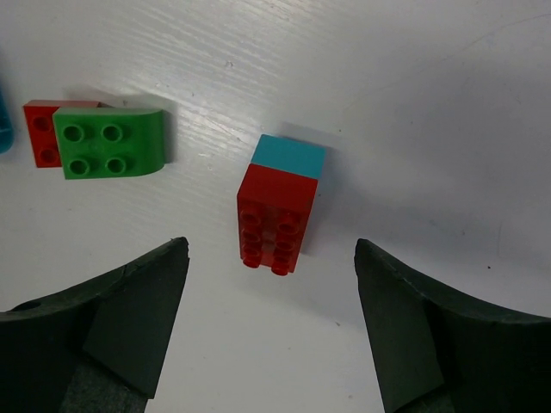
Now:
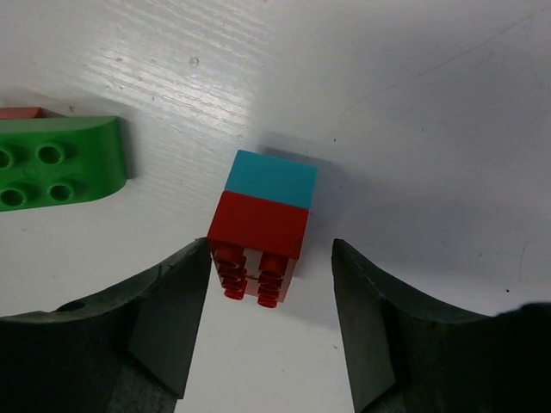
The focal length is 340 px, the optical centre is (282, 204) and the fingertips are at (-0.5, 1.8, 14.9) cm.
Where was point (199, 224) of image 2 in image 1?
[222, 205]
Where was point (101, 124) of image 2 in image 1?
[150, 112]
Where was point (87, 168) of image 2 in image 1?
[137, 147]
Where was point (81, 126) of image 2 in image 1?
[135, 113]
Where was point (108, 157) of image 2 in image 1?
[153, 140]
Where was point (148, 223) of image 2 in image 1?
[179, 203]
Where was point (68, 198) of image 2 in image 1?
[121, 171]
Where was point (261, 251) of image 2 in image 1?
[279, 210]
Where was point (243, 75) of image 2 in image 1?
[267, 76]
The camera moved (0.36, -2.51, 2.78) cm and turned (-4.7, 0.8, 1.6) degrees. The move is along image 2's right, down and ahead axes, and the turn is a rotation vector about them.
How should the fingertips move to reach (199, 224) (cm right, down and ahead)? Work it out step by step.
In image 1: (222, 205)
Lens distortion: small
Corrected for the turn = (222, 205) rotated by (4.7, -0.8, -1.6) degrees = (217, 179)
Shift in y = 179 - 224 = -45 px
Pixels from centre = 179 - 204 = -25 px
Depth = (focal length * move down - pixels from centre * move ahead) / shift = (340 * (-2.51) - (-25) * 2.78) / (-45) = (-853.4 - (-69.5)) / (-45) = -783.9 / (-45) = 17.4 cm
Right of the camera = (x - centre x) * depth / focal length = (199 - 282) * 17.4 / 340 = -4.2 cm
Down from the camera = (y - centre y) * depth / focal length = (224 - 204) * 17.4 / 340 = 1.0 cm
From the fingertips = (right, down, depth) - fingertips = (-4.2, 1.0, 17.4) - (-0.5, 1.8, 14.9) = (-3.7, -0.8, 2.5) cm
Between the fingers? no
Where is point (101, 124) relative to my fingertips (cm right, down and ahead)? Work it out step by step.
In image 1: (150, 112)
Lens distortion: small
Corrected for the turn = (150, 112) rotated by (4.7, -0.8, -1.6) degrees = (138, 85)
Shift in y = 85 - 124 = -39 px
Pixels from centre = 85 - 204 = -119 px
Depth = (focal length * move down - pixels from centre * move ahead) / shift = (340 * (-2.51) - (-119) * 2.78) / (-39) = (-853.4 - (-330.82)) / (-39) = -522.58 / (-39) = 13.4 cm
Right of the camera = (x - centre x) * depth / focal length = (101 - 282) * 13.4 / 340 = -7.1 cm
Down from the camera = (y - centre y) * depth / focal length = (124 - 204) * 13.4 / 340 = -3.2 cm
From the fingertips = (right, down, depth) - fingertips = (-7.1, -3.2, 13.4) - (-0.5, 1.8, 14.9) = (-6.6, -5.0, -1.5) cm
Between the fingers? no
